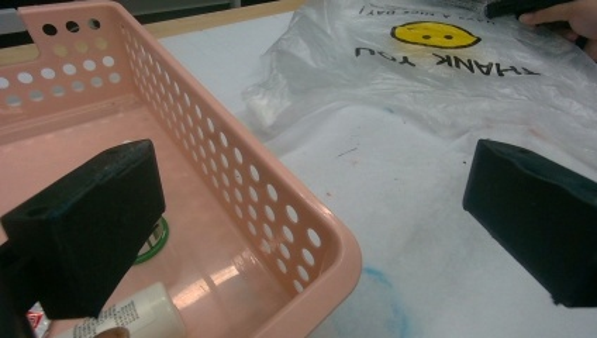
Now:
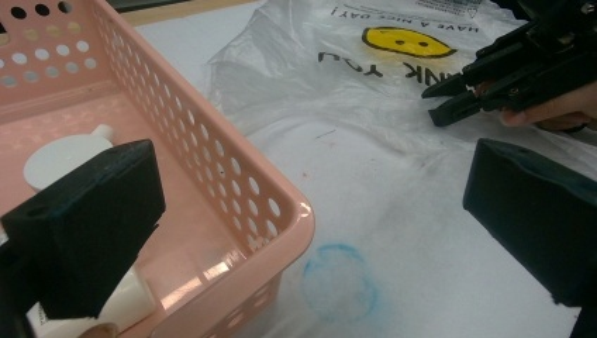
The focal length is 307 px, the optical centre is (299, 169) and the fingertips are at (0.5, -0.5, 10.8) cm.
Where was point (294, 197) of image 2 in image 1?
[337, 230]
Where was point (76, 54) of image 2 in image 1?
[102, 69]
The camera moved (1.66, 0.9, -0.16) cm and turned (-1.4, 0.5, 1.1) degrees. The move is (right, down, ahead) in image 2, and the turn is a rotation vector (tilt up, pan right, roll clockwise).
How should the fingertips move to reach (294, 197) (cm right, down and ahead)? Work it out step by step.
In image 1: (337, 230)
Lens distortion: small
Corrected for the turn = (337, 230) rotated by (1.4, -0.5, -1.1) degrees = (335, 221)
Shift in x = 335 - 294 = 41 px
Pixels from centre = 335 - 299 = 36 px
Depth = (focal length · move right - pixels from centre · move ahead) / shift = (307 · 1.66 - 36 · (-0.16)) / 41 = (509.62 - (-5.76)) / 41 = 515.38 / 41 = 12.6 cm
Right of the camera = (x - centre x) · depth / focal length = (294 - 299) · 12.6 / 307 = -0.2 cm
Down from the camera = (y - centre y) · depth / focal length = (197 - 169) · 12.6 / 307 = 1.1 cm
Offset = (right, down, depth) - fingertips = (-0.2, 1.1, 12.6) - (0.5, -0.5, 10.8) = (-0.7, 1.6, 1.8) cm
Between the fingers? no
